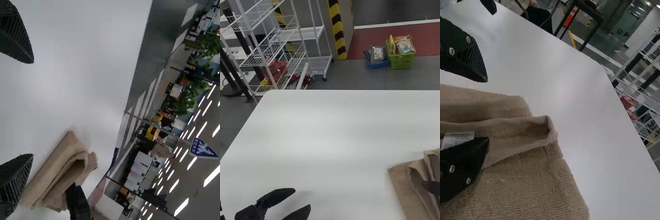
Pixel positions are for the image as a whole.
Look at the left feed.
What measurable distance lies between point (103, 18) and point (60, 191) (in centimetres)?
39.1

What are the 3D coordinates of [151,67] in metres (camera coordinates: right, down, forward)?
(1.048, -1.087, 4.573)

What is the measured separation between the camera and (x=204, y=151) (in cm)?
325.4

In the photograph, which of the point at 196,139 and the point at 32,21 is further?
the point at 196,139

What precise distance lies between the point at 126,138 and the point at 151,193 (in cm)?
179.8

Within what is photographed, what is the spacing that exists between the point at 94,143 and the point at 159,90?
6900 millimetres

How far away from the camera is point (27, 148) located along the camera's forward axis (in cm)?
32.2

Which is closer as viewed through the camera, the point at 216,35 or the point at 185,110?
the point at 216,35

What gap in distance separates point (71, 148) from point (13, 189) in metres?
0.280

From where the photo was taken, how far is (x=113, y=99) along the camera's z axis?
0.604m

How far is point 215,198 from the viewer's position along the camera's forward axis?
456.7 cm

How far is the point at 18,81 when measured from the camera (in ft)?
0.787

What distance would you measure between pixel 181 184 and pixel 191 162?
2.916 ft

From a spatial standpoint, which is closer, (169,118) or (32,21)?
(32,21)

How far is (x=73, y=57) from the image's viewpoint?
0.322 metres

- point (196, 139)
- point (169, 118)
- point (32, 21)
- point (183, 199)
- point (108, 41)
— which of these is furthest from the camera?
point (169, 118)

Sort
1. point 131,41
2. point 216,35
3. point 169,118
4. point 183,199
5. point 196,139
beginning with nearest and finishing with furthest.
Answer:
point 131,41, point 196,139, point 183,199, point 216,35, point 169,118

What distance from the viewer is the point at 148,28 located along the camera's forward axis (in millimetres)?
3154

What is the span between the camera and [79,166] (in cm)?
43.9

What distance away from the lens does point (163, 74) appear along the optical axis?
6.551 m

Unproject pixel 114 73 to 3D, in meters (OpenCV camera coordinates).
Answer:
(0.014, -0.105, 0.519)

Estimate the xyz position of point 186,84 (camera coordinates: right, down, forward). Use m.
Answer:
(4.182, -1.365, 9.883)

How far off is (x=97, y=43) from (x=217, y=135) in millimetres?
6818
